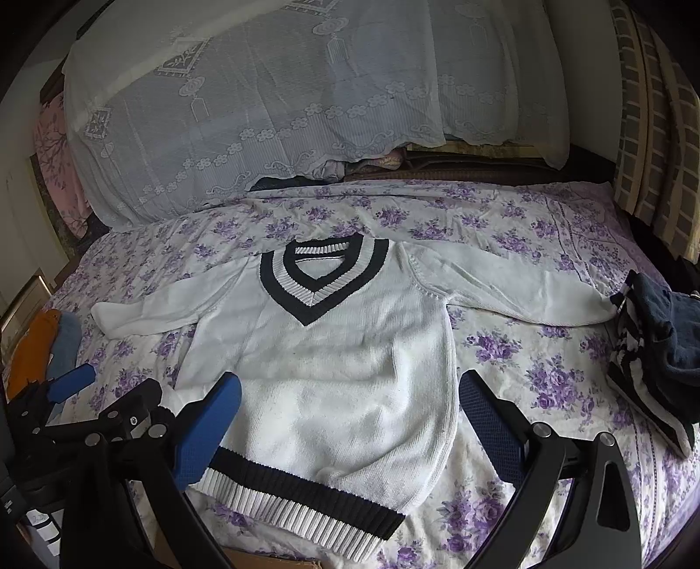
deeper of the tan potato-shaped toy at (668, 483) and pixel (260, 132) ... not in the image
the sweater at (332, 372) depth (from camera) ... 27.7 cm
